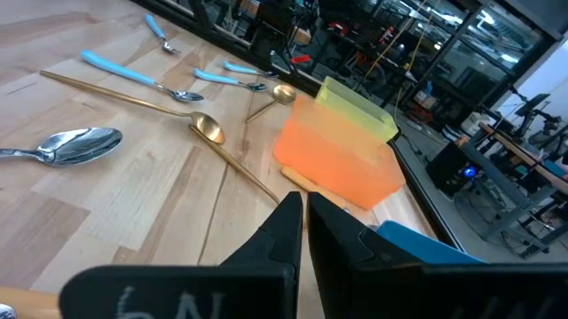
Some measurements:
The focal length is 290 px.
[INFO] the gold spoon @ x=206, y=124 offset from the jaw tips along pointing direction (millimeters): 229
[INFO] L/R offset from the gripper to the gold spoon @ x=206, y=124 (millimeters; positive means right): -99
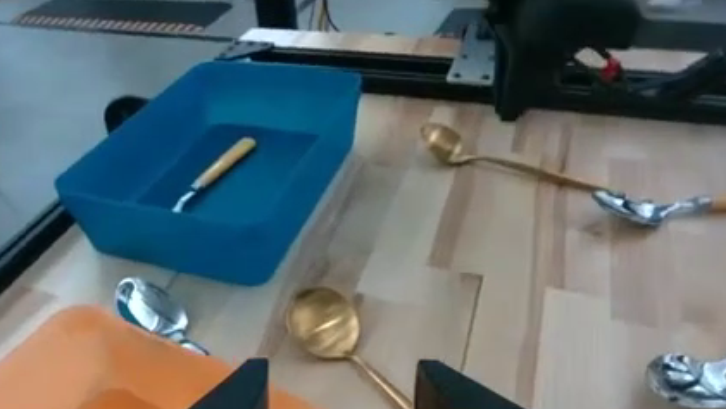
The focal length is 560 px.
[INFO] the translucent orange plastic bin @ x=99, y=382 offset from the jaw tips along pointing direction (millimeters): 227
[INFO] L/R offset from the gripper to the translucent orange plastic bin (millimeters; use signs: + is right): -139
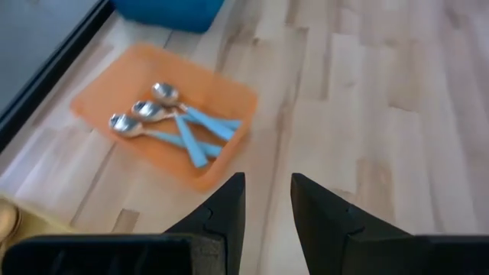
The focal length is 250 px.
[INFO] the orange bin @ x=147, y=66 offset from the jaw tips along pointing direction (millimeters): 256
[INFO] L/R offset from the gripper to the orange bin (millimeters; count right as positive): -148
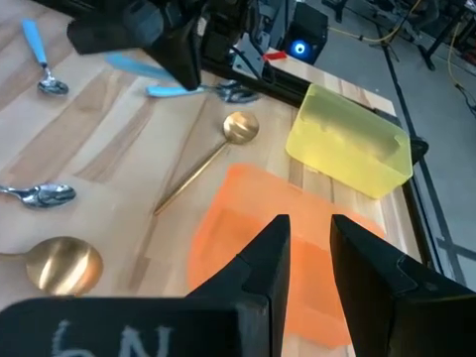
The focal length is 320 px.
[INFO] the orange bin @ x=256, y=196 offset from the jaw tips along pointing direction (millimeters): 236
[INFO] L/R offset from the gripper to the orange bin (millimeters; count right as positive): -45
